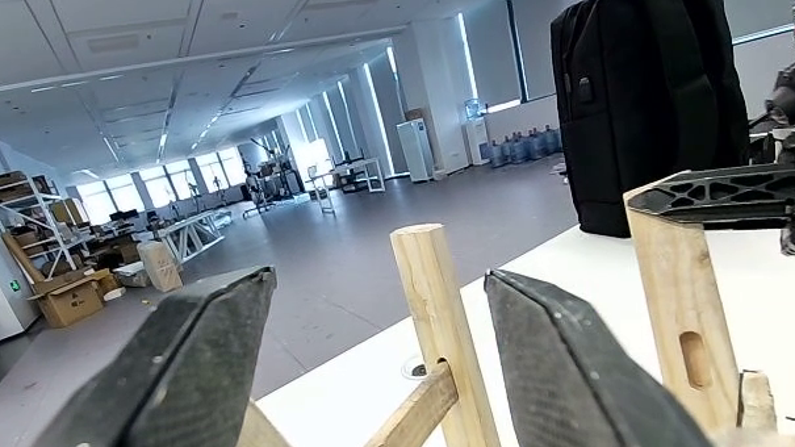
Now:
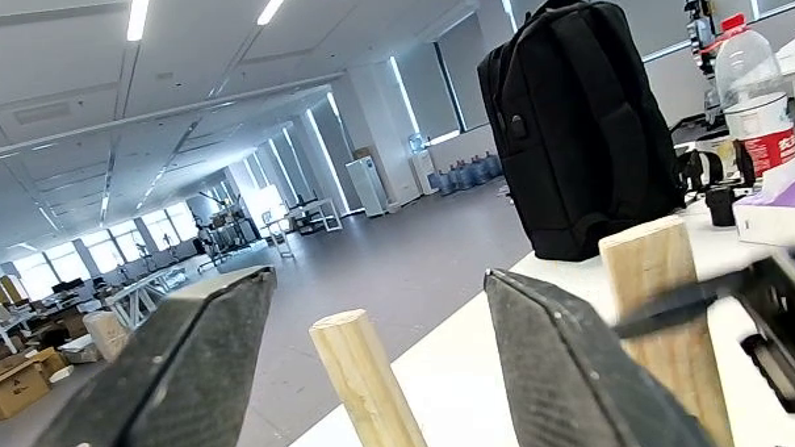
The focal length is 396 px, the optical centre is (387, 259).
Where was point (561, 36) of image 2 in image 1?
out of view
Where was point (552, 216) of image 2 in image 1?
[605, 189]
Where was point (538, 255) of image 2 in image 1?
[583, 228]
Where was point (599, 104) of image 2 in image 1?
[676, 73]
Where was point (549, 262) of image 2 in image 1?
[593, 236]
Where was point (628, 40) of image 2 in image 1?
[719, 8]
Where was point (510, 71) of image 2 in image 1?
[585, 29]
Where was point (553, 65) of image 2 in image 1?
[633, 26]
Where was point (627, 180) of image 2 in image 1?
[692, 159]
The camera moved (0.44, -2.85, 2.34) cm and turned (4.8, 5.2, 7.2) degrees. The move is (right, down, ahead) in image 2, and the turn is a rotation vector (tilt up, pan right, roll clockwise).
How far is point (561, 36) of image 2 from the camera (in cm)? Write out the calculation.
Same point in image 1: out of view, so can't triangulate
Depth by eye ≈ 64.1 cm
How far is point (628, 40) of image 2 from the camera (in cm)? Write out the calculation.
Same point in image 1: (719, 8)
Lens distortion: small
Corrected for the turn = (719, 8) rotated by (-4.8, -5.2, -7.2) degrees = (621, 33)
Disparity in x = 621 - 628 = -7 px, too small to triangulate
Depth by eye ≈ 68.1 cm
